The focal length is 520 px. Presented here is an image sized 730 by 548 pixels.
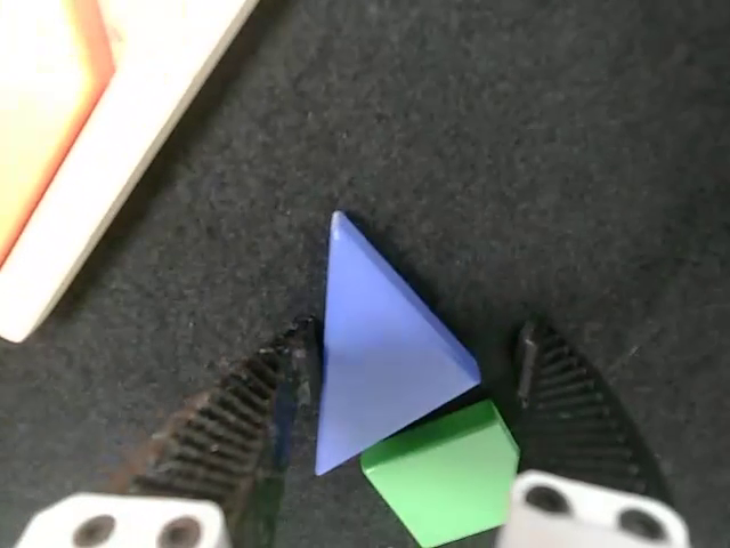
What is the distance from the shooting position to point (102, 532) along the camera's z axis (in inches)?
2.89

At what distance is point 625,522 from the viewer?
71mm

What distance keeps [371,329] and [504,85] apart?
5.4cm

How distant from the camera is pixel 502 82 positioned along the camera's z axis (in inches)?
3.65

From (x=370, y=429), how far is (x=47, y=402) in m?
0.082

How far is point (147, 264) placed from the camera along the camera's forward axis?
113 mm

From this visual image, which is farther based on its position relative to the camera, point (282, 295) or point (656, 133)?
point (282, 295)

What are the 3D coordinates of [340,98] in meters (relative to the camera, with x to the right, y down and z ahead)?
(-0.003, -0.031, 0.095)

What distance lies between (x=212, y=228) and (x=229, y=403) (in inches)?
1.41

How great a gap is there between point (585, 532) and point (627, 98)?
0.072 m

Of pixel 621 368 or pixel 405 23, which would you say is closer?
pixel 405 23

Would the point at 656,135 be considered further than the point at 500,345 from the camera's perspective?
No

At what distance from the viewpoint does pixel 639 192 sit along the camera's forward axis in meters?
0.101

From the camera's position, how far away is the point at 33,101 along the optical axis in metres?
0.088

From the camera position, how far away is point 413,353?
0.110m

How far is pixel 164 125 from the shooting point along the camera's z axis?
0.091 meters

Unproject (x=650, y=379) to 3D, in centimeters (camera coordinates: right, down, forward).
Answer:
(6.9, 2.7, 12.3)

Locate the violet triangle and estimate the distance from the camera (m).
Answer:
(382, 354), 0.111 m
